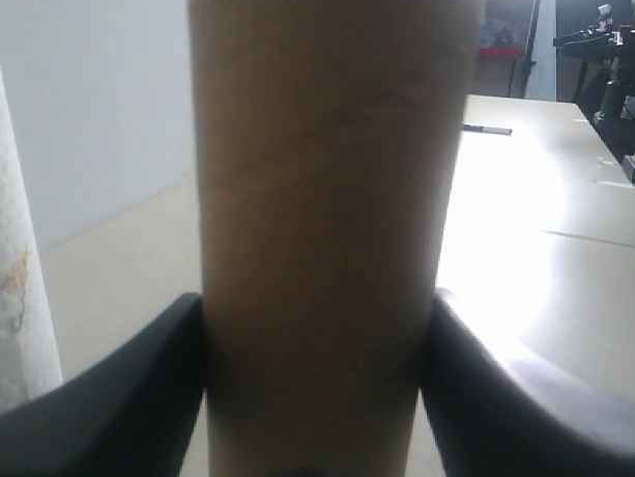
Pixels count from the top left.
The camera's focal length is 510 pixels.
What's the z-distance of pixel (x=89, y=260) from the camera? Tell me briefly. Answer: The depth is 56 centimeters.
Checking: how far is the tube located at (x=325, y=226) from my camera right now? Tell me briefly. Answer: 8 centimeters, roughly.
How far into the scene is pixel (x=495, y=317), counting from the camera? Tell me briefly. Answer: 49 centimeters or so.
Determine whether pixel (x=520, y=222) or pixel (x=287, y=18) is closer to the camera. Tell me briefly. Answer: Pixel (x=287, y=18) is closer.
Which is nearer to the camera, would you say: pixel (x=534, y=53) or pixel (x=568, y=122)? Tell me briefly. Answer: It looks like pixel (x=568, y=122) is nearer.
What's the range from the camera to pixel (x=330, y=249)? Tell me briefly. Answer: The camera is 9 centimeters from pixel (x=330, y=249).
Find the distance between the tube located at (x=325, y=226) and pixel (x=568, y=122). Tell me briefly. Answer: Estimated: 154 centimeters.
